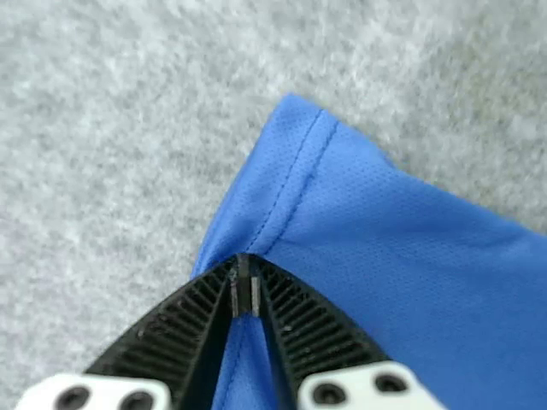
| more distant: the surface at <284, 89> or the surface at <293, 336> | The surface at <284, 89> |
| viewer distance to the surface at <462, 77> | 11.3cm |
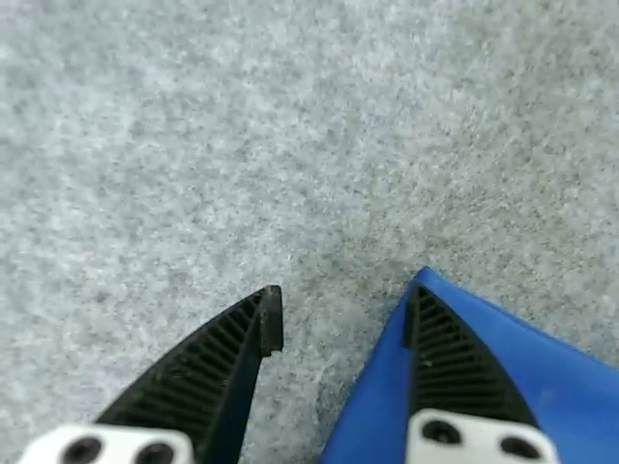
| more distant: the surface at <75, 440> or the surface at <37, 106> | The surface at <37, 106> |
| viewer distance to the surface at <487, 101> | 15.9cm |
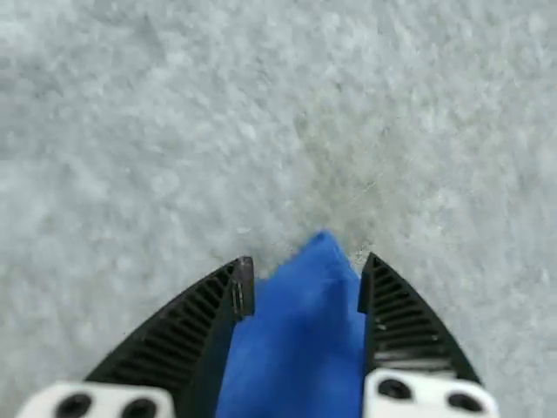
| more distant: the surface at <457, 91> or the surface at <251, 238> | The surface at <457, 91> |
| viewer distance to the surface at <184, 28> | 13.8cm |
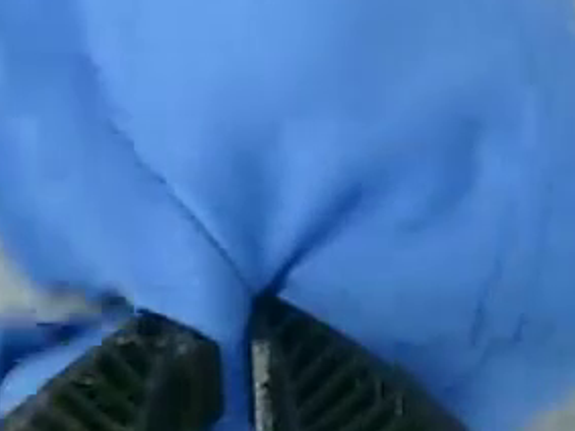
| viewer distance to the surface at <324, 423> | 10.6cm |
